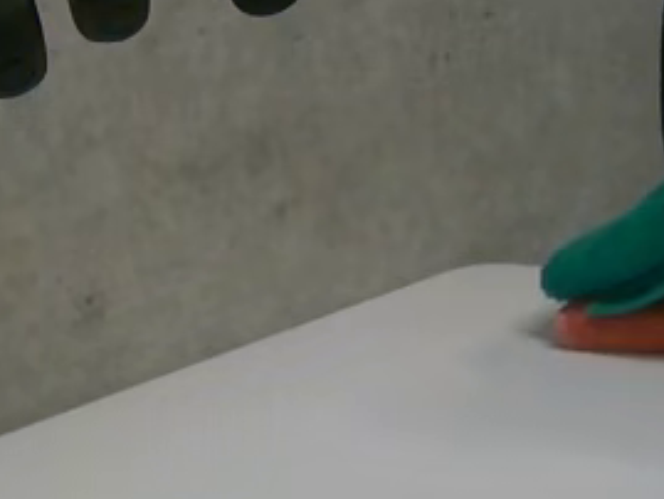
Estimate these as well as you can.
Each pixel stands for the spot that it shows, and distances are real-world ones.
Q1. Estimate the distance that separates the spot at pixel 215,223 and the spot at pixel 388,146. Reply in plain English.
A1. As the crow flies, the spot at pixel 215,223 to the spot at pixel 388,146 is 21.2 cm.

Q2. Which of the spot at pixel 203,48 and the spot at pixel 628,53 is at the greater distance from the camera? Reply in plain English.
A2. Of the pair the spot at pixel 203,48 and the spot at pixel 628,53, the one farther out is the spot at pixel 628,53.

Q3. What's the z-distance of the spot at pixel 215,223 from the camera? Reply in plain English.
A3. In this image, the depth of the spot at pixel 215,223 is roughly 82.2 cm.

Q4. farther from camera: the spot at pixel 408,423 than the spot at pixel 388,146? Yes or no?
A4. no

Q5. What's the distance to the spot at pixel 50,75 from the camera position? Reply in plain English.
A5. Seen from the camera, the spot at pixel 50,75 lies at a depth of 72.0 cm.

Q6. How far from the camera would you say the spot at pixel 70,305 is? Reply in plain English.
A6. The camera depth at the spot at pixel 70,305 is 73.7 cm.

